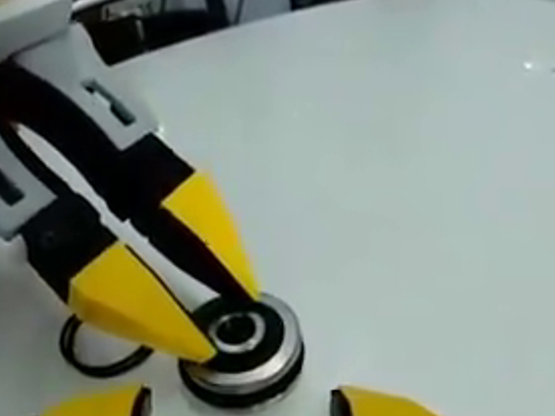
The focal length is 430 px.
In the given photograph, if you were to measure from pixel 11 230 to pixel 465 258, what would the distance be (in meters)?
0.180

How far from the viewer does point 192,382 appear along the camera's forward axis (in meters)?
0.133

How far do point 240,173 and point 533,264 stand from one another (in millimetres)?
177

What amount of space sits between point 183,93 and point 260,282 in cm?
28.1

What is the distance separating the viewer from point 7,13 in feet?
0.361

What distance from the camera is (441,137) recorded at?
27.5 cm

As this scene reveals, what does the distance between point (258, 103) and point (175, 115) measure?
2.91 inches

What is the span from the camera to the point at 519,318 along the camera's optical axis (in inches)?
5.85

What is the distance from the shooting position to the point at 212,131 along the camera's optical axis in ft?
1.053

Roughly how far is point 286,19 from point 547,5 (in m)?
0.588

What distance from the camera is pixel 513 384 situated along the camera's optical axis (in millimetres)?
126

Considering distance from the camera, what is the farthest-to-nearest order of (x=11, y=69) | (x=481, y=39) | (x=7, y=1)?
1. (x=481, y=39)
2. (x=11, y=69)
3. (x=7, y=1)

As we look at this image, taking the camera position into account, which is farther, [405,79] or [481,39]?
[481,39]

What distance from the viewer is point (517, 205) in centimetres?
20.6

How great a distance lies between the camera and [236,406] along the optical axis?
0.132m

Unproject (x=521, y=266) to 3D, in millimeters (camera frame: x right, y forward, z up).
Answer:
(112, 171, -28)

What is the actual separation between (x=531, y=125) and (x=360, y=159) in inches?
5.73

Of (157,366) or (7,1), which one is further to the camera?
(157,366)

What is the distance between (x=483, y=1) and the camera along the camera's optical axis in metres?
0.719

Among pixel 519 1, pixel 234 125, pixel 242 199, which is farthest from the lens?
pixel 519 1

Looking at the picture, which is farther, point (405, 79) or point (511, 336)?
point (405, 79)

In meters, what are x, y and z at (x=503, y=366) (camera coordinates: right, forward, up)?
(0.083, 0.133, -0.059)

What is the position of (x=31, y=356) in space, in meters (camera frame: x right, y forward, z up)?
(-0.105, 0.155, -0.067)
